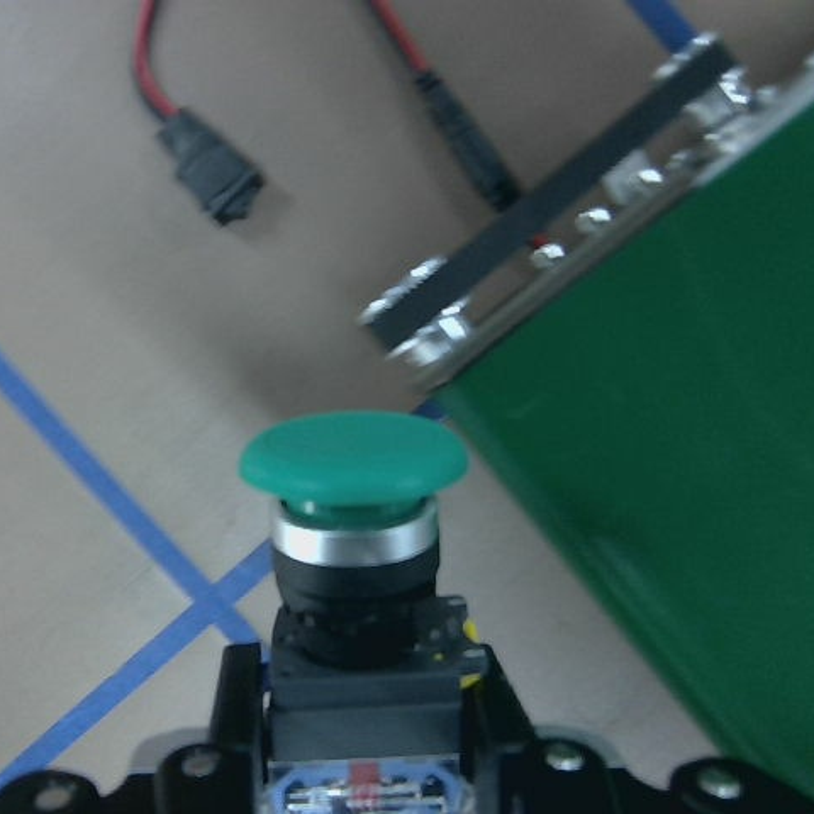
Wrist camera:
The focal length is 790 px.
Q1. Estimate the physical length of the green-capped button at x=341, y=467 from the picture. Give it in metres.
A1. It comes to about 0.041 metres.

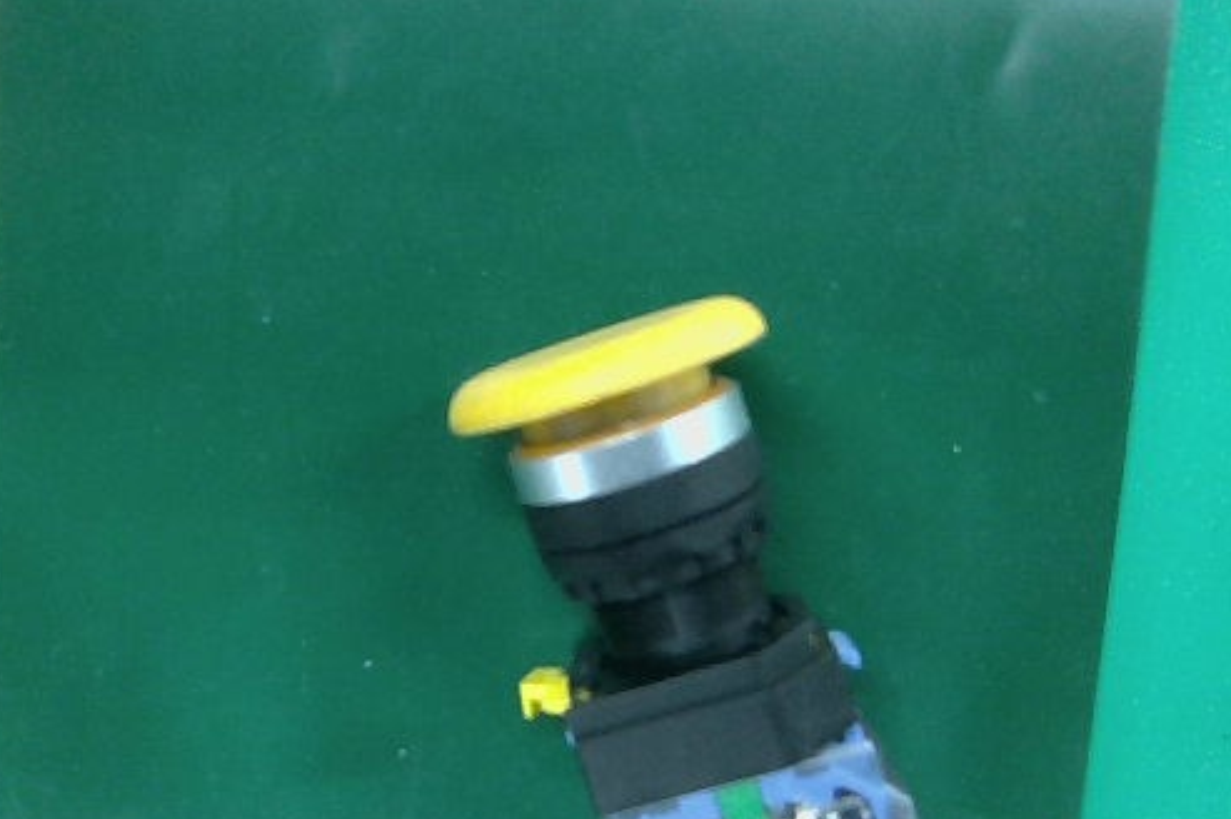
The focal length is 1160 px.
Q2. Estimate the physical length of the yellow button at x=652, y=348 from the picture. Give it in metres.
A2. It comes to about 0.041 metres.

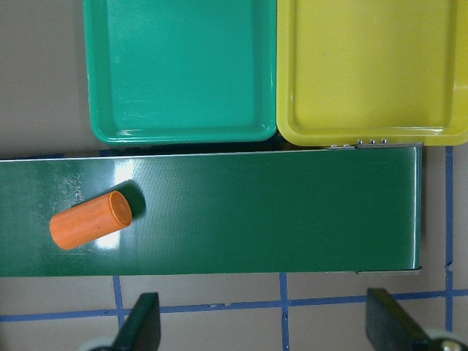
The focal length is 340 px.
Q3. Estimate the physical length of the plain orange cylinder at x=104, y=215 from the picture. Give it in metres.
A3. It comes to about 0.094 metres.

